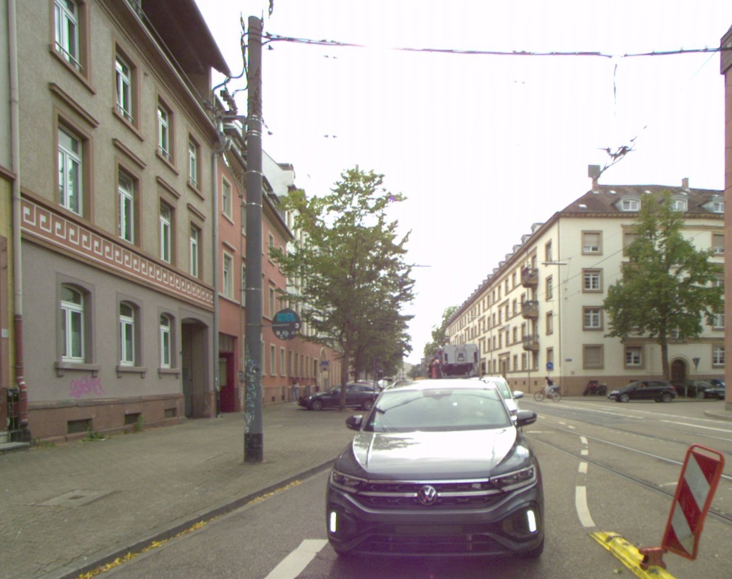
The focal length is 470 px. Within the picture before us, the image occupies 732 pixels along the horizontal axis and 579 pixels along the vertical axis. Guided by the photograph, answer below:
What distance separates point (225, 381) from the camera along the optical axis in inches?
863

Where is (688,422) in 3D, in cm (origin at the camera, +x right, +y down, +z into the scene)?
(1157, 465, 1500)

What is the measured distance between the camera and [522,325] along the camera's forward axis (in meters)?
49.4

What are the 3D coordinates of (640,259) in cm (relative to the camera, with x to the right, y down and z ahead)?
(1933, -208, 3189)

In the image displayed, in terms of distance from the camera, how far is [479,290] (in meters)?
72.2

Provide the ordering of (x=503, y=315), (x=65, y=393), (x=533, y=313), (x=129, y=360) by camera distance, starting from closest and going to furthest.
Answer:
(x=65, y=393), (x=129, y=360), (x=533, y=313), (x=503, y=315)

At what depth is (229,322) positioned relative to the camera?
21014mm

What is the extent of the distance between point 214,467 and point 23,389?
13.4ft

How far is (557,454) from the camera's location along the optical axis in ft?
29.7

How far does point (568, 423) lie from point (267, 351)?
677 inches

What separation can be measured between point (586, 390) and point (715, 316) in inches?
408

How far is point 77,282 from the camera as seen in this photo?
37.8 ft

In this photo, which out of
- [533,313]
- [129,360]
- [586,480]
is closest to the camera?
[586,480]

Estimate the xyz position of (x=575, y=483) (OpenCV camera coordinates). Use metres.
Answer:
(3.20, 2.91, 6.38)

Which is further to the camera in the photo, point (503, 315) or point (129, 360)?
point (503, 315)

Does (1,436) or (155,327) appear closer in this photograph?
(1,436)

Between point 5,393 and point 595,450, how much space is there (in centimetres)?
1177

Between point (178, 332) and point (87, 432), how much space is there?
18.0 feet

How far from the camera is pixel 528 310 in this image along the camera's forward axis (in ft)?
147

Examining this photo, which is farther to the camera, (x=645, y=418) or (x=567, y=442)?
(x=645, y=418)

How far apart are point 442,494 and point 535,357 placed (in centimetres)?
4517

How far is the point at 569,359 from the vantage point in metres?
36.8

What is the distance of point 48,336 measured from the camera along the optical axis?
10.4 metres
